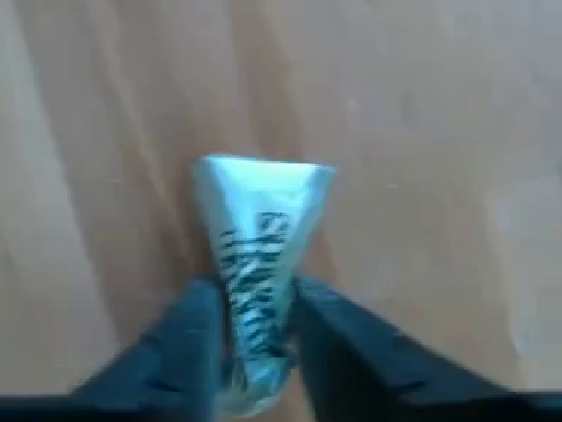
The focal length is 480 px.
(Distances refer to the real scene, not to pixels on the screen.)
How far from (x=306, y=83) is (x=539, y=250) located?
60mm

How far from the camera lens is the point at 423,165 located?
0.102 m

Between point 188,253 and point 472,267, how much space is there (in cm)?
5.9

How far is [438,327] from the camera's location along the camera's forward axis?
0.353 ft

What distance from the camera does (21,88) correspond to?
0.090 metres

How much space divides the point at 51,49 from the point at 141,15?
0.063ft

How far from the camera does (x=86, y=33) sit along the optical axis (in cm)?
9.0

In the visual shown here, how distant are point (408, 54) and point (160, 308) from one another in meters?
0.072

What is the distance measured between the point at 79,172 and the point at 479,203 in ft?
0.271

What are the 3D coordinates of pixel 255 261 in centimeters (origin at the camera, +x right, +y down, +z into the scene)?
(-0.5, 1.0, 9.4)

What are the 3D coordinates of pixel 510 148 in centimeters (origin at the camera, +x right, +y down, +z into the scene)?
(4.6, -1.3, 10.3)

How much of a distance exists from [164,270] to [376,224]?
0.045 meters

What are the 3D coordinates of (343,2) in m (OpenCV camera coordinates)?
(0.012, -0.040, 0.095)

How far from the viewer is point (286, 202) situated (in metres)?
0.094

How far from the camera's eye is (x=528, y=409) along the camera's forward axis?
1.57 inches

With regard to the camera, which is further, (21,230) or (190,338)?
(21,230)

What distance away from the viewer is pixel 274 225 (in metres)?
0.094

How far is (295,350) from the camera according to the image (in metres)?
0.101

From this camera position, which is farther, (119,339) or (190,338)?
(119,339)

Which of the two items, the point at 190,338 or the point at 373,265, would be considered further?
the point at 373,265

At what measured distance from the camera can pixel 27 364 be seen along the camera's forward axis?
3.89 inches
